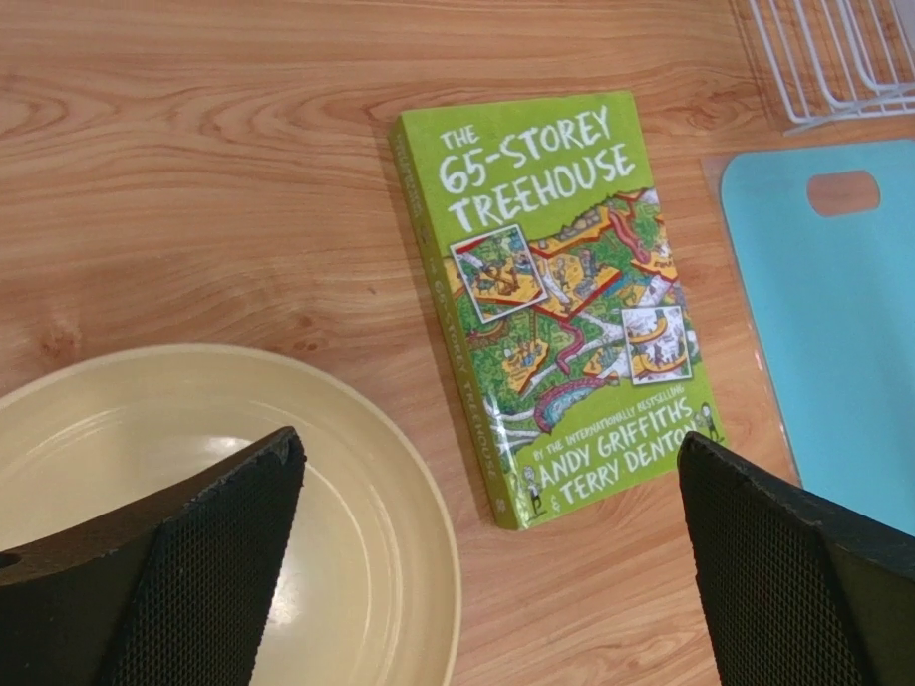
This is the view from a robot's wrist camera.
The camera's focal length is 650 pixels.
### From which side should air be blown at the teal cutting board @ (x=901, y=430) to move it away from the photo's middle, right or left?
left

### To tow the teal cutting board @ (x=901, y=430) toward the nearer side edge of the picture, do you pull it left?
no

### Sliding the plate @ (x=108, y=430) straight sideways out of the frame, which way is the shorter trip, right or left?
left

